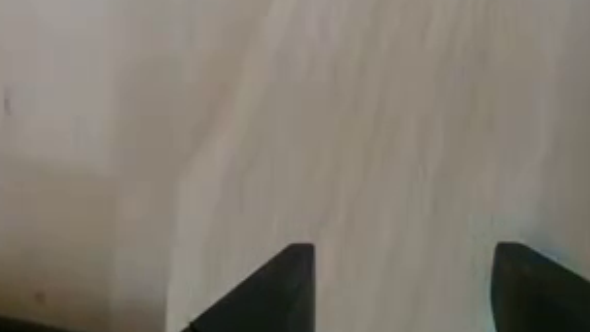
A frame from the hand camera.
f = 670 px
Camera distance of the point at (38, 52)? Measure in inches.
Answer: around 8.4 inches
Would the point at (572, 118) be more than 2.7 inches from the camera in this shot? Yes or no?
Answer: yes
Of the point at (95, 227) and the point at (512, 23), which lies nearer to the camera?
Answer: the point at (512, 23)
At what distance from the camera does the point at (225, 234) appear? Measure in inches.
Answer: around 6.6 inches
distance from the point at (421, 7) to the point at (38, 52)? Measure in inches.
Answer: around 5.0 inches
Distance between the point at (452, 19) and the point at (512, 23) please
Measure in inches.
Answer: around 0.5 inches
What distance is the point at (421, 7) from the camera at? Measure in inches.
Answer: around 5.7 inches
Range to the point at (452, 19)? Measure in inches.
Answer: around 5.7 inches
